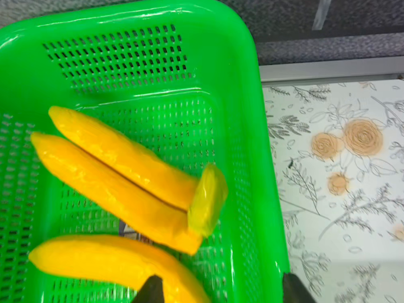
<question>Are my fingertips within 3.3 inches of the basket near (247, 79)? (yes/no)</question>
<answer>No</answer>
